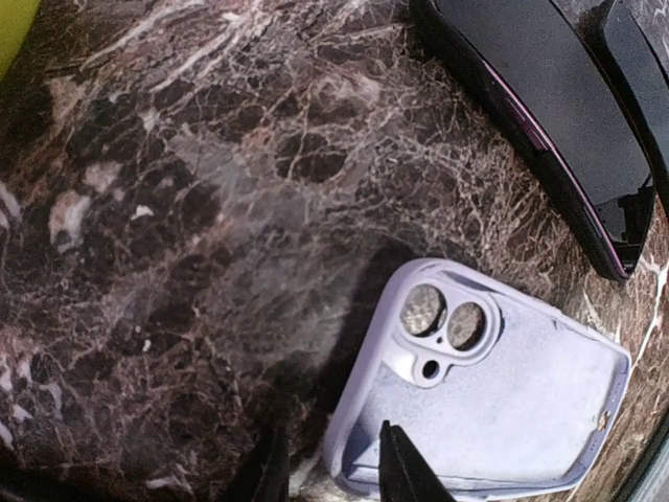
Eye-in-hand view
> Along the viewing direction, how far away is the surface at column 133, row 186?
3.3 inches
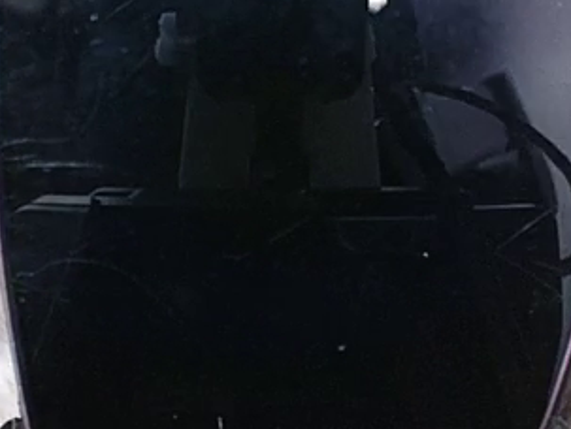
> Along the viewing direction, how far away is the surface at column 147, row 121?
2.6 inches
